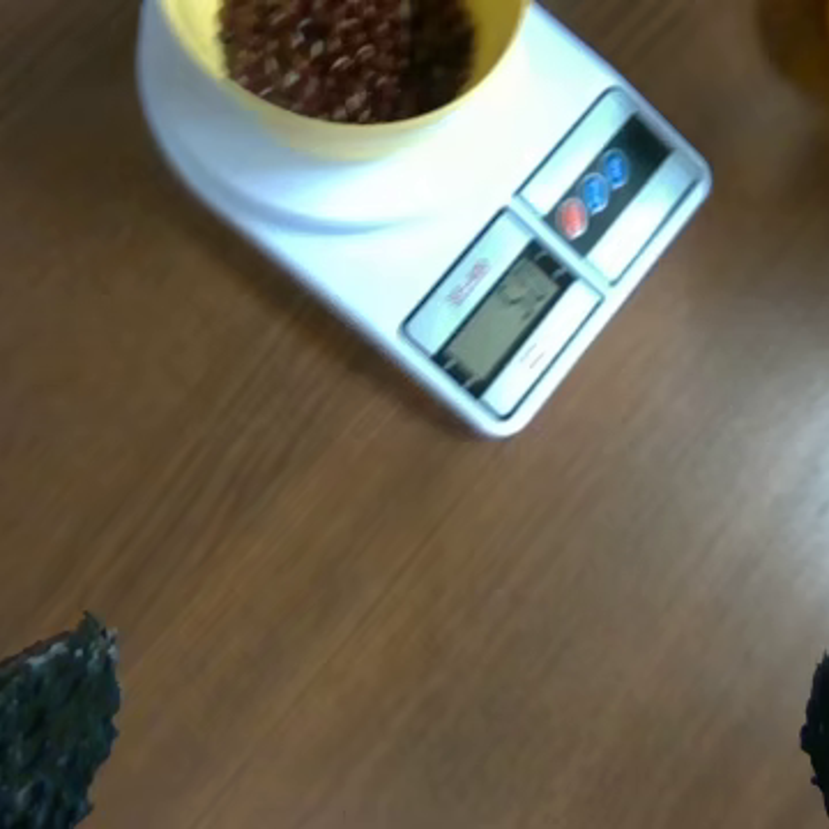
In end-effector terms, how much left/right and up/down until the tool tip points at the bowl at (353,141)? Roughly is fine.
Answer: 2in left / 2in up
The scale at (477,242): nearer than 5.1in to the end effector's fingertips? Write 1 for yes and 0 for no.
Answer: 0
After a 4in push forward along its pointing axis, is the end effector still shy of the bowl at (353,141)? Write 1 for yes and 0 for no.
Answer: 1
